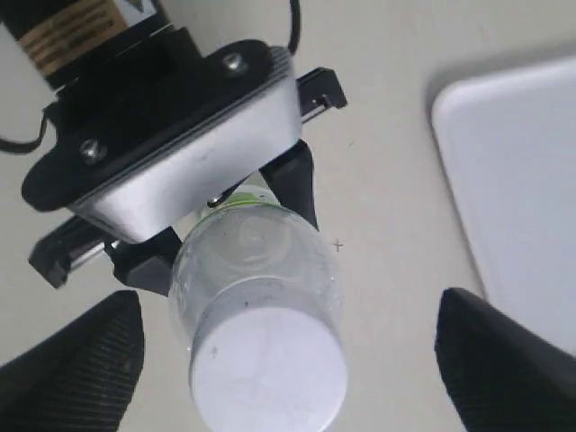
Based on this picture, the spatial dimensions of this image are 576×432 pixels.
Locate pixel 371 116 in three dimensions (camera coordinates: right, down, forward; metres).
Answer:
(0.068, -0.067, 0.359)

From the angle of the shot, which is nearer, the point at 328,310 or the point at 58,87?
the point at 328,310

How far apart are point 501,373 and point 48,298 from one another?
1.039 ft

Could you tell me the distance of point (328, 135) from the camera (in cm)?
35.3

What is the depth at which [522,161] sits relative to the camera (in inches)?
14.80

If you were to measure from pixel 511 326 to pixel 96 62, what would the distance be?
0.159 m

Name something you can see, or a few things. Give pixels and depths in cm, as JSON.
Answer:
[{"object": "white bottle cap", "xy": [268, 371], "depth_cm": 11.1}]

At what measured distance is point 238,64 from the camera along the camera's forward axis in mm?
127

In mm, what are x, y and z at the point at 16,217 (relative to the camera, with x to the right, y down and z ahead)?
(-193, 13, 320)

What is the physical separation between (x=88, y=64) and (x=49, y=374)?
12.4 cm

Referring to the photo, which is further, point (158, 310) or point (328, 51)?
point (328, 51)

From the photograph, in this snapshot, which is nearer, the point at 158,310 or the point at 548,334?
the point at 158,310

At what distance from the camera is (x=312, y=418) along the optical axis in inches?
4.43

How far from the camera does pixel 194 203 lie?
0.435 ft

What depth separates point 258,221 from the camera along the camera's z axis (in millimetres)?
169

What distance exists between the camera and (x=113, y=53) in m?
0.167

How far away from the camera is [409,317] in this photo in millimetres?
353
